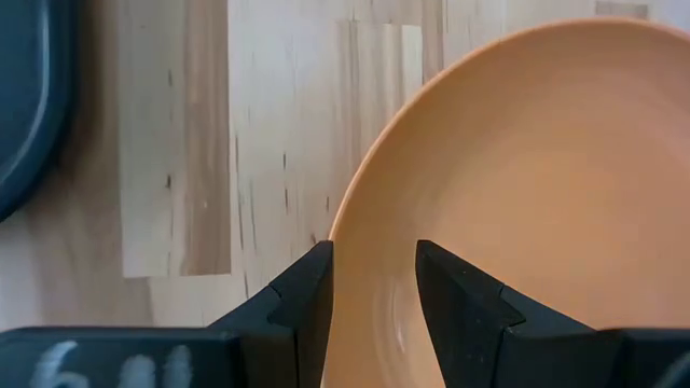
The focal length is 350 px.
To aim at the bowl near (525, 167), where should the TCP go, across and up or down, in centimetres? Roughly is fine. Right: 8 centimeters / up: 1 centimeter.
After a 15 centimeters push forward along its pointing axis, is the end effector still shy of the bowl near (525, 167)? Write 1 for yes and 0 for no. 0
